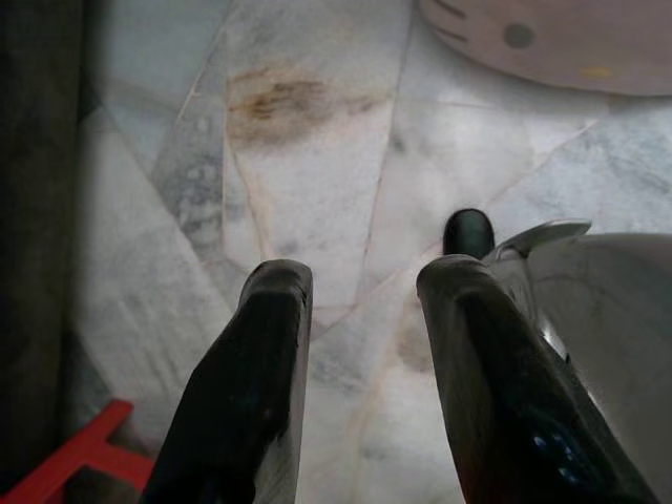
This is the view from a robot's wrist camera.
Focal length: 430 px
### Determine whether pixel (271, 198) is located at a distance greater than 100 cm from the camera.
No

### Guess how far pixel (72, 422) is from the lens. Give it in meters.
Looks like 0.76 m.

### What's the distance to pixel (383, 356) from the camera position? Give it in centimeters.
About 64 cm.

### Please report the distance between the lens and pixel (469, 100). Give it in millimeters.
That's 585 mm.

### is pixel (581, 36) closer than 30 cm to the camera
No

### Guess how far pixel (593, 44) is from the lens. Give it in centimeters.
Roughly 42 cm from the viewpoint.

